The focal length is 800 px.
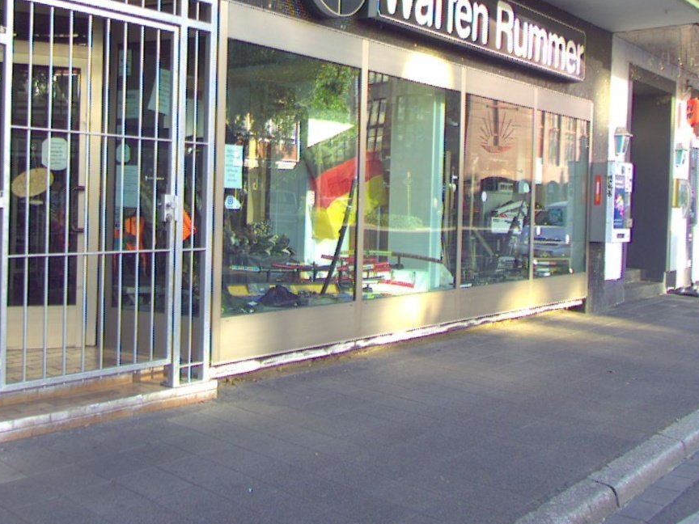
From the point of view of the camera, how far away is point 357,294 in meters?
6.97

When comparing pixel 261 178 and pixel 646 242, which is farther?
pixel 646 242

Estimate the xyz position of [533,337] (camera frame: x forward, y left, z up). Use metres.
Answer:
(8.84, -1.80, -0.72)

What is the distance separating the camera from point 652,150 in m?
14.5

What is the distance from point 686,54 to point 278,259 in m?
9.36

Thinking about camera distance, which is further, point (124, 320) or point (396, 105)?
point (396, 105)

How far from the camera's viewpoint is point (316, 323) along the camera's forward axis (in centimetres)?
653

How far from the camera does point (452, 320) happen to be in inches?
332

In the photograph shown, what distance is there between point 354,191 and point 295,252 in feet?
4.08

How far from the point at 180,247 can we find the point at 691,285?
1141 cm

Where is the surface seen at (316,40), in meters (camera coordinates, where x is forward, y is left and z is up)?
(6.23, 0.26, 1.65)

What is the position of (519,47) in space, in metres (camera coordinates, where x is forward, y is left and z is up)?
(8.75, -1.71, 2.15)

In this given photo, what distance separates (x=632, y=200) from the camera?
12760 mm

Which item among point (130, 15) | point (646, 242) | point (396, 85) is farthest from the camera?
point (646, 242)

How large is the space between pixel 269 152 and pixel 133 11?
339 centimetres

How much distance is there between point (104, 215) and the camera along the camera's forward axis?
573 centimetres

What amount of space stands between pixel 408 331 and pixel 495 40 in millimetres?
2999

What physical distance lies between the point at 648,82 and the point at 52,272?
37.3 ft

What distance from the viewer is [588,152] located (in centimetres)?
1134

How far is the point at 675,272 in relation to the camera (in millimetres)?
14908

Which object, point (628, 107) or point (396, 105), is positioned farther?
point (628, 107)

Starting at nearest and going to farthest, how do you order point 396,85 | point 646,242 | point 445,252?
point 396,85 < point 445,252 < point 646,242

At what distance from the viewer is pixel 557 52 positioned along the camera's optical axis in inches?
383
